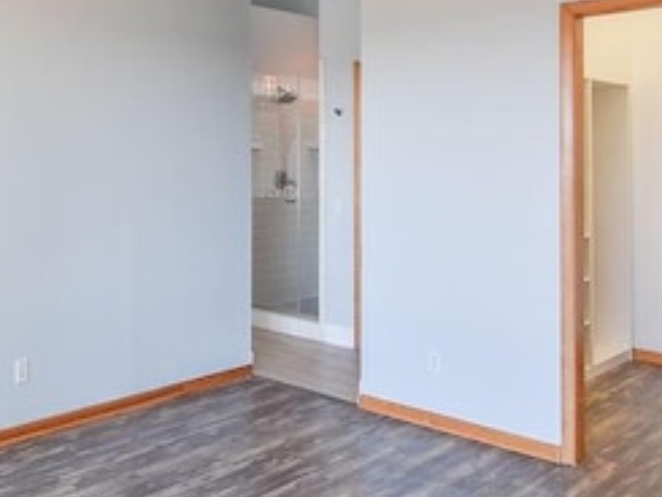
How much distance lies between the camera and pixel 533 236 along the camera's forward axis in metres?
4.23

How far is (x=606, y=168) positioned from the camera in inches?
240

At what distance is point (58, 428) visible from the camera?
13.7ft

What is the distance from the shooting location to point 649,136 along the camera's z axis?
6.09 m

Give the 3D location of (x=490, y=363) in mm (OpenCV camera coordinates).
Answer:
(765, 572, 4439)

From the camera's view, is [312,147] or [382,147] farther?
[312,147]

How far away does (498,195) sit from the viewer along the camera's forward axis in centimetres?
431

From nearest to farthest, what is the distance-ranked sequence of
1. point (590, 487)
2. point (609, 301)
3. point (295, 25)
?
point (590, 487) < point (609, 301) < point (295, 25)

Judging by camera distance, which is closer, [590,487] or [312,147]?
[590,487]

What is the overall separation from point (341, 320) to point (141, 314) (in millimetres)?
2140

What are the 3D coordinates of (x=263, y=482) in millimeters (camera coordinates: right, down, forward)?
(-354, 1074, 3760)

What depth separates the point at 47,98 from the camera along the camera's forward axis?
393 centimetres

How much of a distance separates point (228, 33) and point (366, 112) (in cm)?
109

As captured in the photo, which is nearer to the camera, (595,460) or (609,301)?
(595,460)

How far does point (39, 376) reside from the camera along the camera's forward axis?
408cm

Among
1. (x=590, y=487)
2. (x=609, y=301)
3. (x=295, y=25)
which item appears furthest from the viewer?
(x=295, y=25)

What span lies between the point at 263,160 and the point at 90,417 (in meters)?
3.18

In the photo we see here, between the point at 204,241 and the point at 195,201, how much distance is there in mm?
277

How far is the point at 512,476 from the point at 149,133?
8.55ft

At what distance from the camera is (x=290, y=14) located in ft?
23.5

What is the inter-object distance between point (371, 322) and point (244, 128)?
1507mm

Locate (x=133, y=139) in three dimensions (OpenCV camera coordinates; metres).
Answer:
(-1.19, -0.65, 4.43)

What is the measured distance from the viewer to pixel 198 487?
3.64 metres
